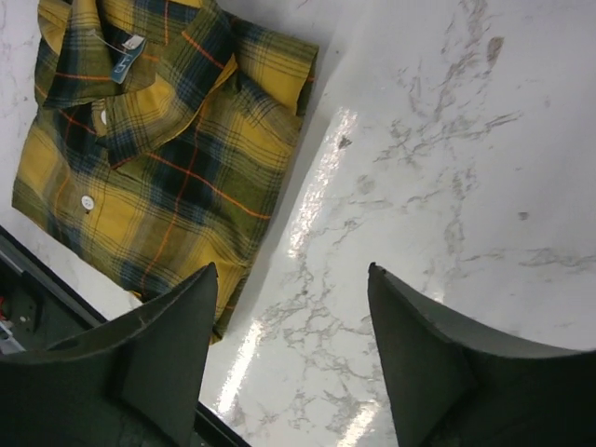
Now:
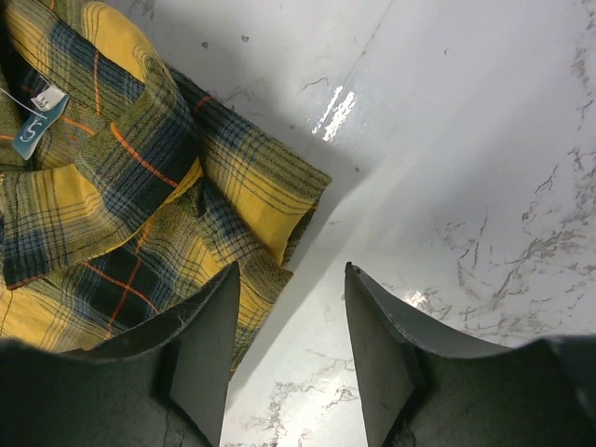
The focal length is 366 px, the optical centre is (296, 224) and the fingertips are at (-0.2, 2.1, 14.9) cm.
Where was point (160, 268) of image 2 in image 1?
[213, 144]
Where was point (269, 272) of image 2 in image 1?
[285, 118]
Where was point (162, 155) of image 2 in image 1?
[214, 46]
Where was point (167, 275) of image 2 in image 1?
[217, 147]
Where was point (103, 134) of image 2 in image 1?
[177, 39]
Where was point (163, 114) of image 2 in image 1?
[214, 17]
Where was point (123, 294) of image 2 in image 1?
[185, 178]
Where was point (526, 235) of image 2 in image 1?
[446, 63]
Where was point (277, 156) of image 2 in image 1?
[284, 39]
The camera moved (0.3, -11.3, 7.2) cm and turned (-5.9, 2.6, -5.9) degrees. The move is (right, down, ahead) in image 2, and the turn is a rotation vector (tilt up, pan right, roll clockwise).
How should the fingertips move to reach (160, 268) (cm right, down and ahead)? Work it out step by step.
Match in image 1: (213, 144)
Lens distortion: small
With the camera's turn undone = (213, 144) rotated by (5.9, -2.6, 5.9) degrees = (204, 93)
Parallax in y = 93 - 268 = -175 px
Pixels from centre = 93 - 224 = -131 px
Depth = (focal length * move down - pixels from centre * move ahead) / parallax = (366 * (-11.3) - (-131) * 7.2) / (-175) = (-4135.8 - (-943.2)) / (-175) = -3192.6 / (-175) = 18.2 cm
Right of the camera = (x - centre x) * depth / focal length = (160 - 296) * 18.2 / 366 = -6.8 cm
Down from the camera = (y - centre y) * depth / focal length = (268 - 224) * 18.2 / 366 = 2.2 cm
From the fingertips = (right, down, depth) - fingertips = (-6.8, 2.2, 18.2) - (-0.2, 2.1, 14.9) = (-6.6, 0.1, 3.3) cm
Would the fingertips close on that exact spot? no
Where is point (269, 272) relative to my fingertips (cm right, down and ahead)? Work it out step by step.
Match in image 1: (285, 118)
Lens distortion: small
With the camera's turn undone = (285, 118) rotated by (5.9, -2.6, 5.9) degrees = (281, 74)
Parallax in y = 74 - 272 = -198 px
Pixels from centre = 74 - 224 = -150 px
Depth = (focal length * move down - pixels from centre * move ahead) / parallax = (366 * (-11.3) - (-150) * 7.2) / (-198) = (-4135.8 - (-1080)) / (-198) = -3055.8 / (-198) = 15.4 cm
Right of the camera = (x - centre x) * depth / focal length = (269 - 296) * 15.4 / 366 = -1.1 cm
Down from the camera = (y - centre y) * depth / focal length = (272 - 224) * 15.4 / 366 = 2.0 cm
From the fingertips = (right, down, depth) - fingertips = (-1.1, 2.0, 15.4) - (-0.2, 2.1, 14.9) = (-0.9, -0.1, 0.5) cm
Would the fingertips close on that exact spot? yes
